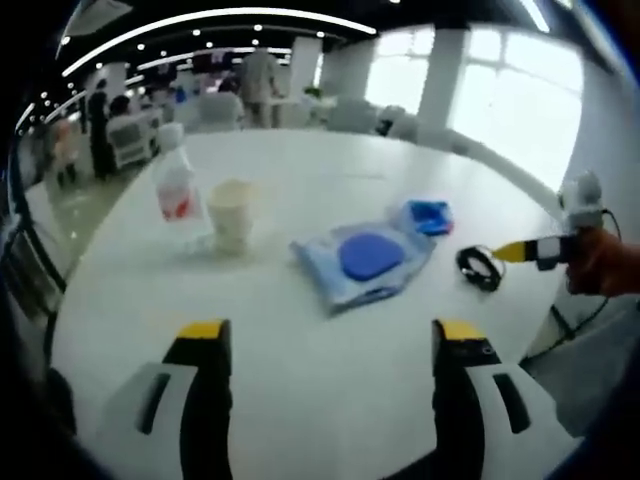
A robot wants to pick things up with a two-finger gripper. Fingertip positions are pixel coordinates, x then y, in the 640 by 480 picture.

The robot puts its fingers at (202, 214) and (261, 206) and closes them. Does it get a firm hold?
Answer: Yes

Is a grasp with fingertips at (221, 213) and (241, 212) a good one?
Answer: No

